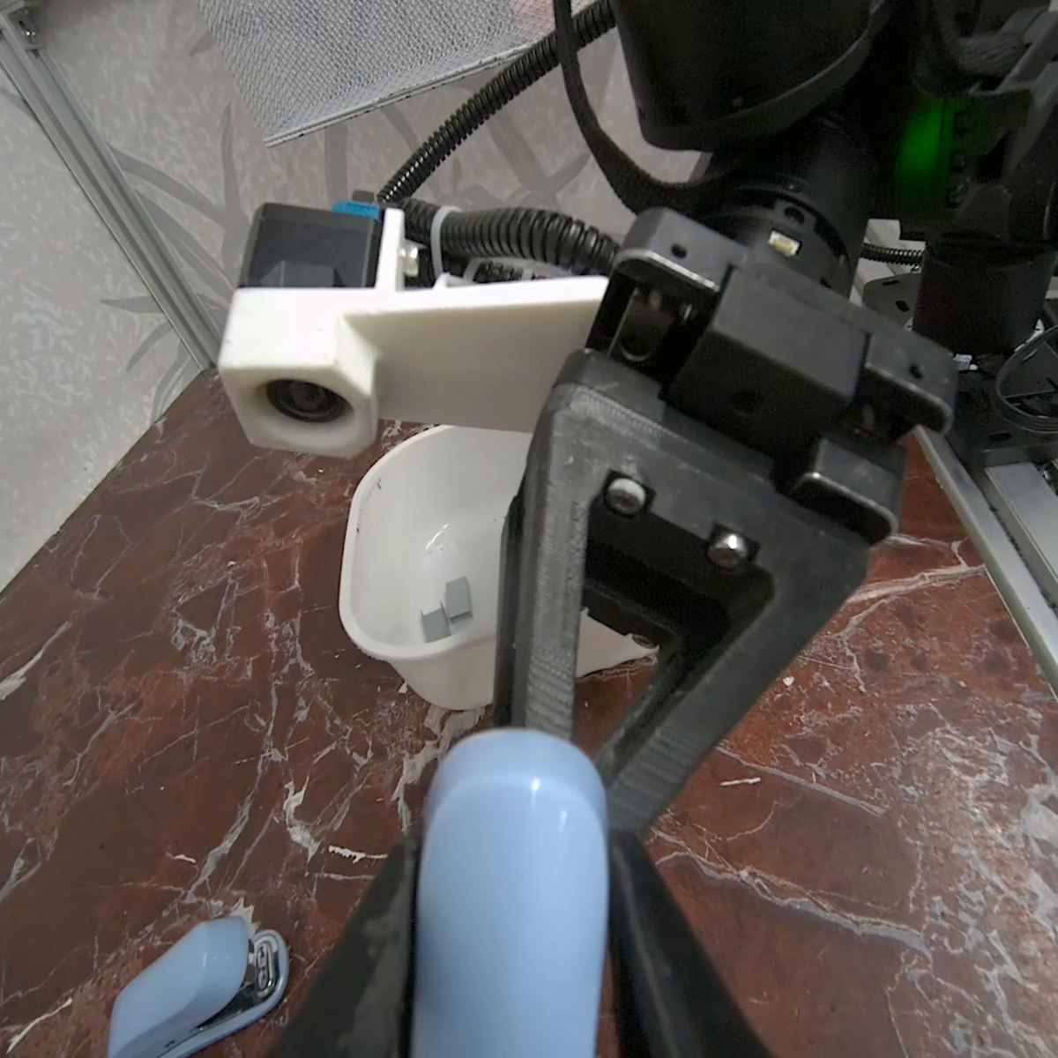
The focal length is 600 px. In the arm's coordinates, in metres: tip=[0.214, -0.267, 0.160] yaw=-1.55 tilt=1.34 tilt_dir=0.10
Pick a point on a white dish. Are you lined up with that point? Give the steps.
White dish: at (373, 567)
Where the gripper would land if it went straight down: (514, 869)
Error right in the image ≈ -0.113 m
Error up in the image ≈ 0.197 m
Image right, in the arm's axes = (cos(yaw), sin(yaw)) = (cos(-1.55), sin(-1.55)) = (0.021, -1.000)
Image up, in the arm's axes = (-sin(yaw), cos(yaw)) = (1.000, 0.021)
Move = error right × image right + error up × image up = -0.113 × (0.021, -1.000) + 0.197 × (1.000, 0.021) = (0.195, 0.117) m
Goal = tip + move = (0.214, -0.267) + (0.195, 0.117) = (0.409, -0.150) m
Distance to move = √(0.195² + 0.117²) = 0.227 m
Lined up (within 0.02 m)? 0.227 ≥ 0.02, so no
